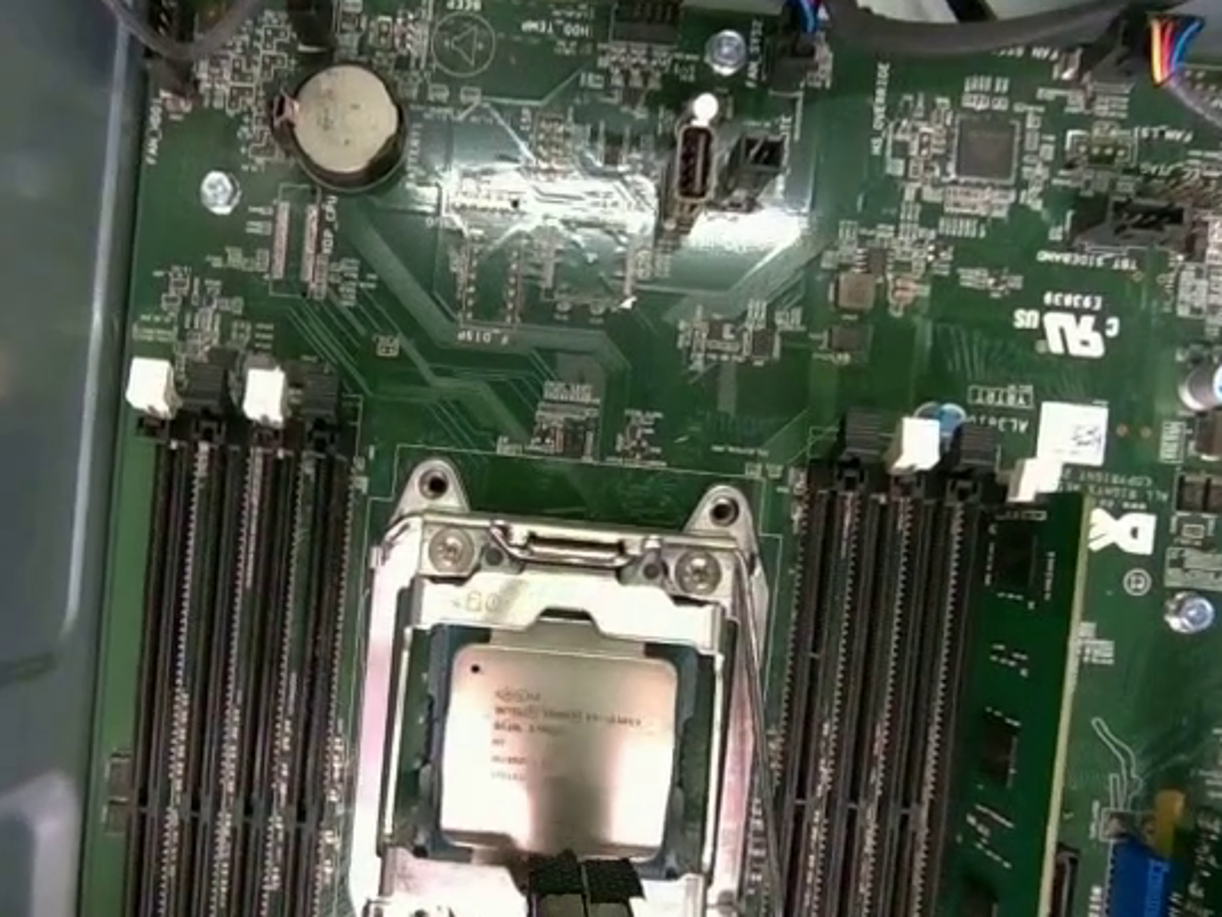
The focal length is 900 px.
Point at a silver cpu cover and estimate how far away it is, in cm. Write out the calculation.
Pixel: (559, 699)
Endpoints: (360, 707), (756, 736)
Size in pixels = sqrt((756 - 360)**2 + (736 - 707)**2) = 397 px
Real size ~ 7.7 cm
Distance = focal length * real size / size in pixels = 900 * 7.7 / 397 = 17.5 cm
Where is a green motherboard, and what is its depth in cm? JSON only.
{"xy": [504, 311], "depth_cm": 17.4}
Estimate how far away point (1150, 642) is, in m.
0.175
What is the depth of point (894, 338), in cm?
17.4
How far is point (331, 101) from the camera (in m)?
0.168
